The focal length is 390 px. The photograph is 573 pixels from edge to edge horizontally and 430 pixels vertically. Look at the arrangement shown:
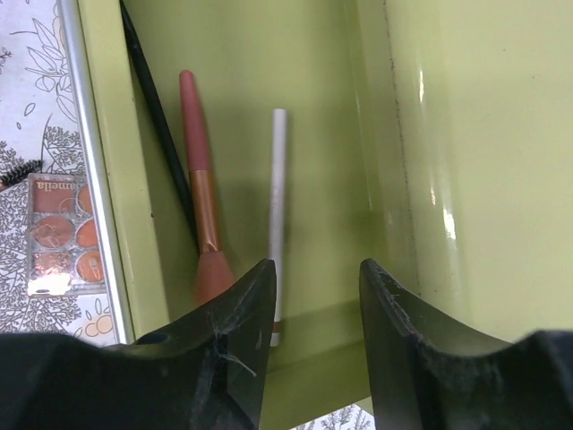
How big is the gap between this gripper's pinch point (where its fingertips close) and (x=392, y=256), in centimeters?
3.2

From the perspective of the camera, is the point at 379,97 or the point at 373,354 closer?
the point at 373,354

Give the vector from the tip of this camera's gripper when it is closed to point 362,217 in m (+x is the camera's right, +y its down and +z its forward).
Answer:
(0.034, -0.019, 0.083)

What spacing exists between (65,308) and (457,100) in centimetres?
24.0

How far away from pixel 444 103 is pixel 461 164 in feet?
0.074

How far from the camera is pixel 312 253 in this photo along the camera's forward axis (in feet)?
0.723

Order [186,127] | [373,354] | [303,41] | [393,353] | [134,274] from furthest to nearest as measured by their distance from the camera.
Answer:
[303,41], [186,127], [134,274], [373,354], [393,353]

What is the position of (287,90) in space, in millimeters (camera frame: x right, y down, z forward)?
(1, -69, 216)

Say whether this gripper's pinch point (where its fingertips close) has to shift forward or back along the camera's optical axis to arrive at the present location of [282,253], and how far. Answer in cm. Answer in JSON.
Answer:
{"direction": "forward", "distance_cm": 6.5}

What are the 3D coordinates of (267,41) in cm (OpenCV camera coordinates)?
(-1.0, -9.4, 21.2)

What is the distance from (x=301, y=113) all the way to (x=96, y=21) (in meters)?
0.112

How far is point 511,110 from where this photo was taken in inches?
5.56

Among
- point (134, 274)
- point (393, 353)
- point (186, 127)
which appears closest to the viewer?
point (393, 353)

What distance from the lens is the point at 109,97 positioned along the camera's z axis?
0.133 m

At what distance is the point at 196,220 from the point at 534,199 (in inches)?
5.89

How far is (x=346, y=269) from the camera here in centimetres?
22.9

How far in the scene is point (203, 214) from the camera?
191 millimetres

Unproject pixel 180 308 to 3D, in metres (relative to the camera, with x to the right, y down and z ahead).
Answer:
(-0.049, 0.044, 0.186)

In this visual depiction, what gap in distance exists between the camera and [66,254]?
0.236m

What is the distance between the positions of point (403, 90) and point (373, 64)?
0.022 m

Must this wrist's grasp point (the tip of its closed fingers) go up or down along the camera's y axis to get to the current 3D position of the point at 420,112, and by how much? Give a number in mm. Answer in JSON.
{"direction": "up", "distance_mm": 57}

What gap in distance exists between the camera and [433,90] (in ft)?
0.438

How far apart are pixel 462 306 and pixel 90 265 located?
210 mm

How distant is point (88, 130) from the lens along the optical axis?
0.135m

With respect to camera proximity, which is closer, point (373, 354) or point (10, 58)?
point (373, 354)

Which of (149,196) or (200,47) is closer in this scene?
(149,196)

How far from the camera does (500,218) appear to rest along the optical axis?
14.0cm
